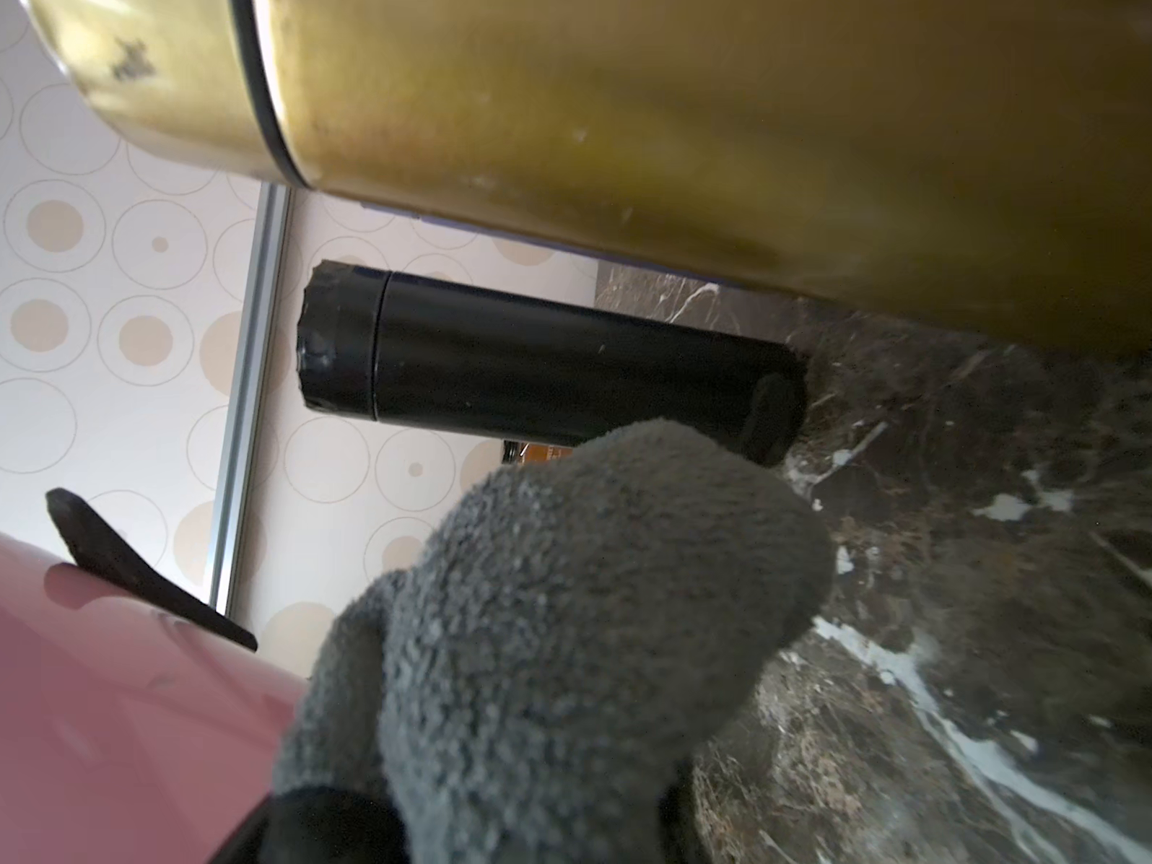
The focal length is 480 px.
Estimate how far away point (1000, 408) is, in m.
0.145
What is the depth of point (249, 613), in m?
0.608
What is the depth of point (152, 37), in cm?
6.3
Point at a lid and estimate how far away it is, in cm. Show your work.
Location: (344, 291)
Opposite edges: (297, 334), (375, 342)
Apparent span = √((375 − 297)² + (342 − 334)²) = 78 px
True span ≈ 2.9 cm
Distance = focal length × true span ÷ apparent span = 480 × 2.9 ÷ 78 = 17.8 cm
